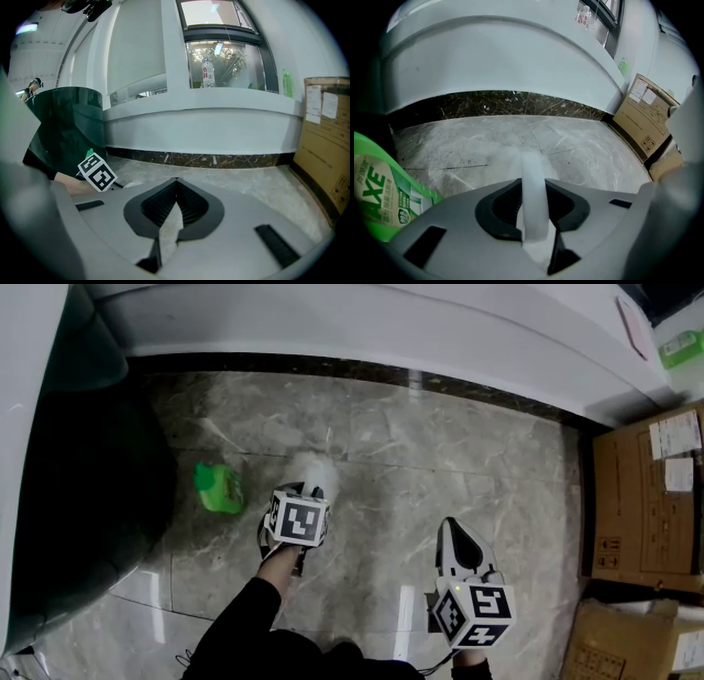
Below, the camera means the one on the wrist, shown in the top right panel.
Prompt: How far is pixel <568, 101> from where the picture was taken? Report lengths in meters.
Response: 0.363 meters

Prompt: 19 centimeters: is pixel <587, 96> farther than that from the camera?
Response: yes

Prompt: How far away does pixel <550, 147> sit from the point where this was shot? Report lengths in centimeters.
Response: 24.1 centimeters

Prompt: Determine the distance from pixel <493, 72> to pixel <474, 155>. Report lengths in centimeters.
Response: 24.7 centimeters

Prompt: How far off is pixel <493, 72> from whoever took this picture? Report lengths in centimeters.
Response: 20.4 centimeters

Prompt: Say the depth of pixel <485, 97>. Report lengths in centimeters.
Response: 24.3 centimeters

